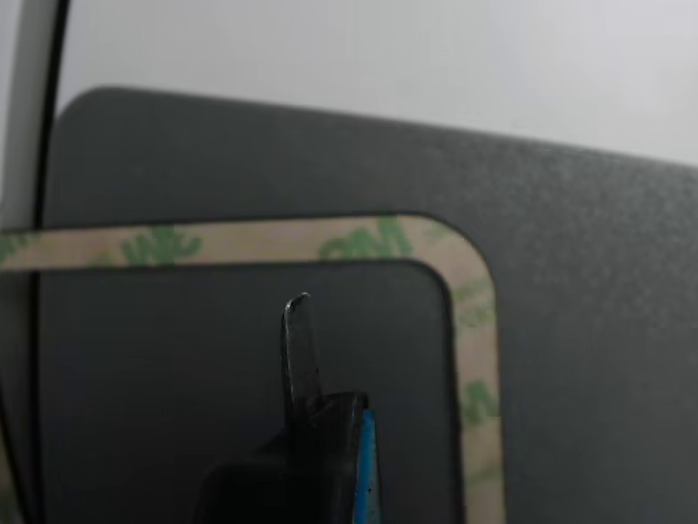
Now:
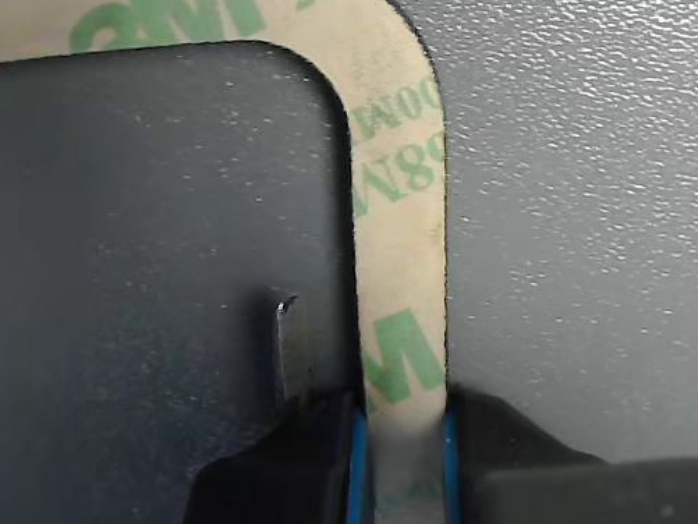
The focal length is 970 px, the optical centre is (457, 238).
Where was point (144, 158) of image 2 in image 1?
[335, 321]
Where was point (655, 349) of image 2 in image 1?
[588, 400]
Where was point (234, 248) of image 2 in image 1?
[381, 362]
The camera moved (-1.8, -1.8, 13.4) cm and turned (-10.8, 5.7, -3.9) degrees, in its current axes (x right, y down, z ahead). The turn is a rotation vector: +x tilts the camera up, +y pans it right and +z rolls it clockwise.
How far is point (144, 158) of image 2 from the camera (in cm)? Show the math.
Same point in image 1: (335, 321)
Lens distortion: too large to triangulate
Depth ≈ 11.1 cm
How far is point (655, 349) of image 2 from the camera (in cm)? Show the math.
Same point in image 1: (588, 400)
Lens distortion: small
Without the rotation = (588, 400) rotated by (10.8, -5.7, 3.9) degrees = (484, 220)
Shift in x = 484 - 655 = -171 px
Pixels from centre = 484 - 457 = 27 px
Depth = (focal length * move right - pixels from centre * move ahead) / shift = (970 * (-1.8) - 27 * 13.4) / (-171) = (-1746 - 361.8) / (-171) = -2107.8 / (-171) = 12.3 cm
